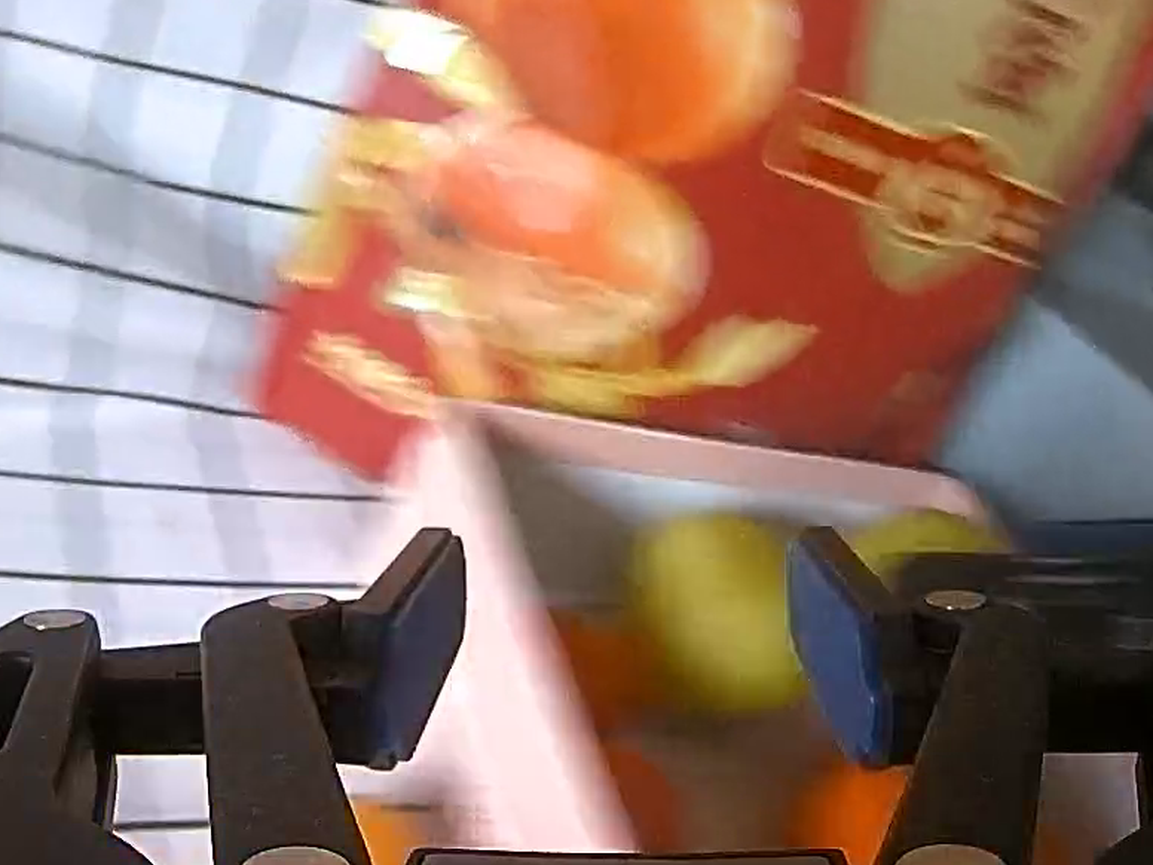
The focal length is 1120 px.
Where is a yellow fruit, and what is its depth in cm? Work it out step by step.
Position in the image: (705, 578)
Edges: (699, 514), (725, 713)
Size in pixels = sqrt((725 - 699)^2 + (713 - 514)^2) = 201 px
Actual size ≈ 5.7 cm
Distance from the camera = focal length * actual size / size in pixels = 1120 * 5.7 / 201 = 31.8 cm
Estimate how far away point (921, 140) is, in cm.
33.5
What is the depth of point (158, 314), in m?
0.328
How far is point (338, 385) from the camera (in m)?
0.346
